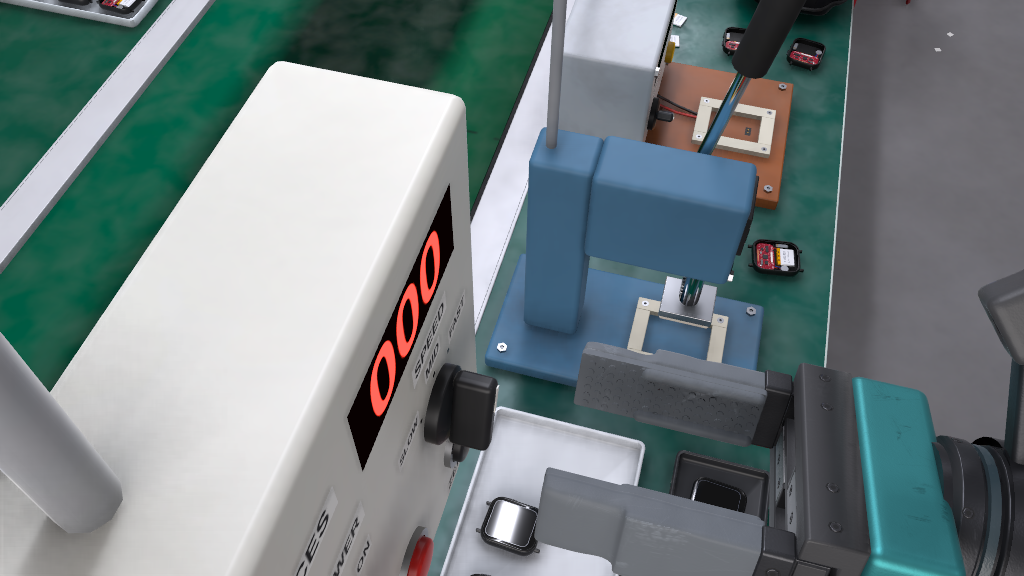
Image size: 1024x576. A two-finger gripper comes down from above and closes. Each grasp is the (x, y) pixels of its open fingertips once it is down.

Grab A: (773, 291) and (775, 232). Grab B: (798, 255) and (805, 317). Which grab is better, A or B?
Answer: A

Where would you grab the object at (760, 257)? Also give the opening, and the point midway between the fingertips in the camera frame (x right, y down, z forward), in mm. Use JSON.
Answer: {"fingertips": [[775, 237], [775, 286]], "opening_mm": 60, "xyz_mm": [247, -25, 837]}

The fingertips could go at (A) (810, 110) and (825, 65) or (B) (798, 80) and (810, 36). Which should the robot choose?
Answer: B

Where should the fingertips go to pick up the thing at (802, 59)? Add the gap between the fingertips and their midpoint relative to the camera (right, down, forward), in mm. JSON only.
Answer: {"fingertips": [[777, 50], [831, 64]], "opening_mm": 62, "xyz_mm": [333, -262, 1015]}

